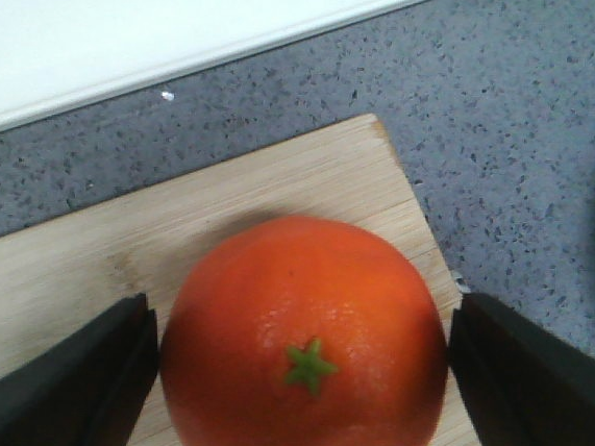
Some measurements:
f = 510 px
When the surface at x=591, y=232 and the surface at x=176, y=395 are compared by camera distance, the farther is the surface at x=591, y=232.
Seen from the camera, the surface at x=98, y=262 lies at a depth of 6.1 inches.
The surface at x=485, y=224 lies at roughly 7.8 inches from the camera.
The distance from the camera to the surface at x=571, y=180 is 8.2 inches.
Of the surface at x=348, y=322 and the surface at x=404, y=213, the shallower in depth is the surface at x=348, y=322.
